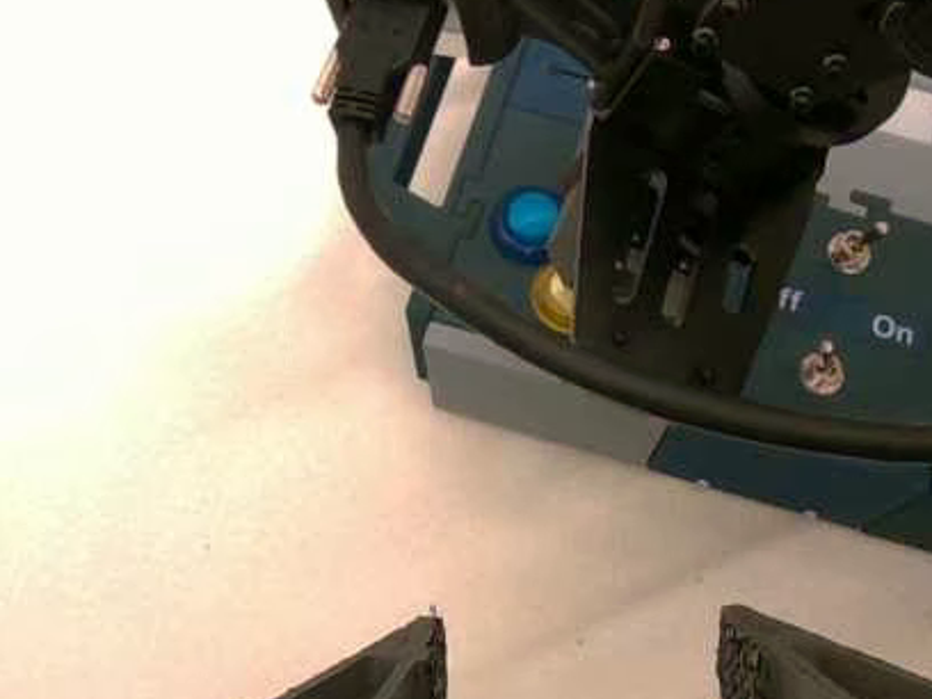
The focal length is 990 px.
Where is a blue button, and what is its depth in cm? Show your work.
Location: (524, 220)
Edge pixels: (513, 259), (534, 189)
Apparent span = √((534 - 513)² + (259 - 189)²) = 73 px
Physical span ≈ 2.9 cm
Depth = focal length × physical span / apparent span = 990 × 2.9 / 73 = 39.3 cm
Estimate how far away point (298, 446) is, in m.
0.456
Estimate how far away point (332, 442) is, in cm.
45.7
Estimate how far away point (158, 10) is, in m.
0.511
